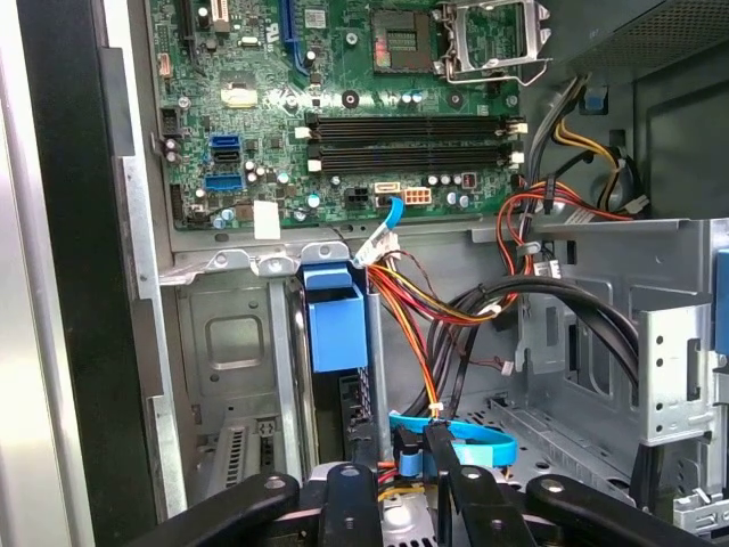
How wide does the blue bracket at <335, 301> measure? (in cm) No need to be exact. Don't use digits.
Answer:
Two centimetres
What distance separates the green board at <246, 91> from the camera? (in cm) No need to be exact. Don't use digits.
Answer:
Twenty-nine centimetres
From the image, estimate how long the blue bracket at <335, 301> really is. (in cm) No need to be exact. Don't use digits.
Answer:
Four centimetres
How far into the scene is the blue bracket at <335, 301>, counting from the camera? (in cm) No need to be exact. Don't use digits.
Answer:
Seventeen centimetres
